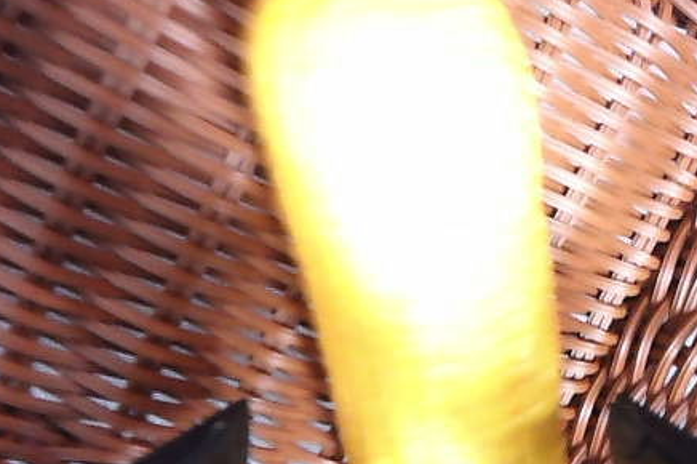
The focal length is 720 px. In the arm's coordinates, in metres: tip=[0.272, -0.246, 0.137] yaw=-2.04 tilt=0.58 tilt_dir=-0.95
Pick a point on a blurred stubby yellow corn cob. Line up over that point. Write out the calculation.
Blurred stubby yellow corn cob: pixel (421, 288)
Going straight down, the gripper lands at: (418, 419)
Offset right in the picture ≈ -0.002 m
Offset up in the picture ≈ 0.025 m
Picture right, in the arm's axes = (cos(yaw), sin(yaw)) = (cos(-2.04), sin(-2.04)) = (-0.452, -0.892)
Picture up, in the arm's axes = (-sin(yaw), cos(yaw)) = (0.892, -0.452)
Move = offset right × picture right + offset up × picture up = -0.002 × (-0.452, -0.892) + 0.025 × (0.892, -0.452) = (0.023, -0.010) m
Target = tip + move = (0.272, -0.246) + (0.023, -0.010) = (0.295, -0.256) m
Distance to move = √(0.023² + (-0.010)²) = 0.025 m
Already lined up (within 0.02 m)? 0.025 ≥ 0.02, so no
